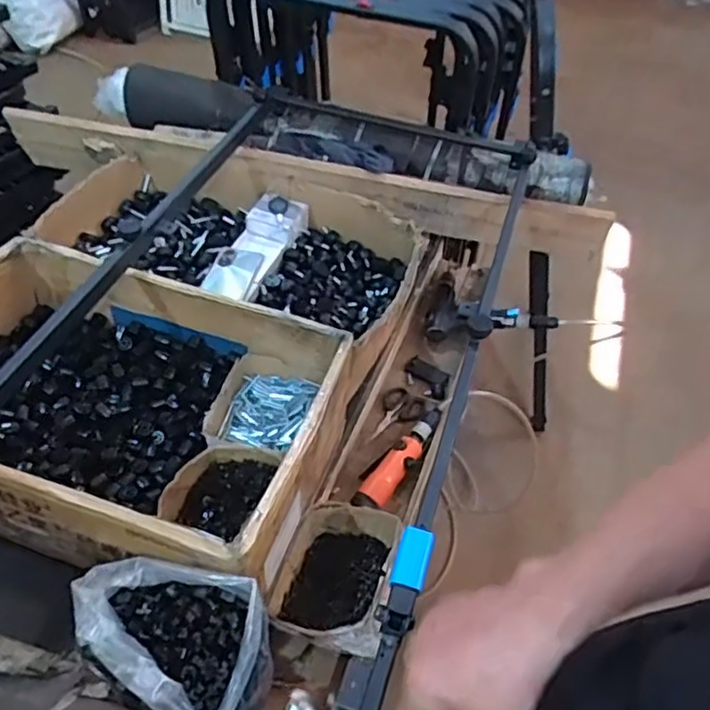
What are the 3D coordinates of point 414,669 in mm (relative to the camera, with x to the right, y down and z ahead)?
(43, 226, 479)

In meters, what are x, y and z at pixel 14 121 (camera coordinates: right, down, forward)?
(-0.635, -0.435, 1.241)

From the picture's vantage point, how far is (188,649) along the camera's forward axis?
0.64 metres

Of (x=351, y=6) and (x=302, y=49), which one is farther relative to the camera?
(x=302, y=49)

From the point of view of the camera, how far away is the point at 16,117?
1.23m

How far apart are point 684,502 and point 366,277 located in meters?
0.79

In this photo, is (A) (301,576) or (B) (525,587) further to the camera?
(A) (301,576)

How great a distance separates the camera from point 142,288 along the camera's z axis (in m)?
0.94

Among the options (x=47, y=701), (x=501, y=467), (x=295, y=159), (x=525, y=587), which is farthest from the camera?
(x=501, y=467)

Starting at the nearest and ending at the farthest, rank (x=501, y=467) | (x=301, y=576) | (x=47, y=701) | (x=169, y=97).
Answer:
(x=47, y=701) < (x=301, y=576) < (x=169, y=97) < (x=501, y=467)

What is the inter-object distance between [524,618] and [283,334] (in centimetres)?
55.9

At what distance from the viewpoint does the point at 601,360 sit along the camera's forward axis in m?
2.01

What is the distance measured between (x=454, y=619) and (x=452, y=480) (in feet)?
3.82

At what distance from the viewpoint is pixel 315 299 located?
113.1cm

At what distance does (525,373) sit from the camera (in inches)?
65.62

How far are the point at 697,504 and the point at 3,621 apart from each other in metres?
0.81

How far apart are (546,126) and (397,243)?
38.7 centimetres

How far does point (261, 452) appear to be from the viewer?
0.85 m

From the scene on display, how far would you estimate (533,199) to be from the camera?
1120 millimetres

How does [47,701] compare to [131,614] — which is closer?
[47,701]

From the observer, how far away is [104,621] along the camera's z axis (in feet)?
1.99

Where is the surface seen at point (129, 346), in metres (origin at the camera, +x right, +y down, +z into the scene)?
(-0.330, -0.012, 0.974)

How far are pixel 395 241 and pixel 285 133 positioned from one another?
0.32 m
